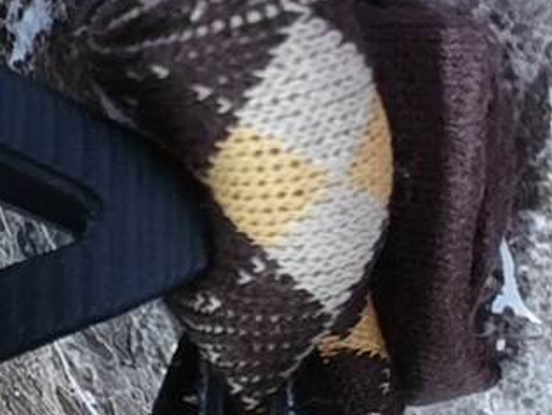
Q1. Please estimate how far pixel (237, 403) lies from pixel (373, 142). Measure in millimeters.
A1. 36 millimeters

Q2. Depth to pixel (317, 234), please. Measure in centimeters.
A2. 7 centimeters

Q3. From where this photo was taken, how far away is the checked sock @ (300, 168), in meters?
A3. 0.06 meters

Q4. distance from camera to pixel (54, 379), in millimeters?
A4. 167 millimeters

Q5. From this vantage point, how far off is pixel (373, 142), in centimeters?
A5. 7 centimeters

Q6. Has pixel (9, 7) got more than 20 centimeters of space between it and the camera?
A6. Nope

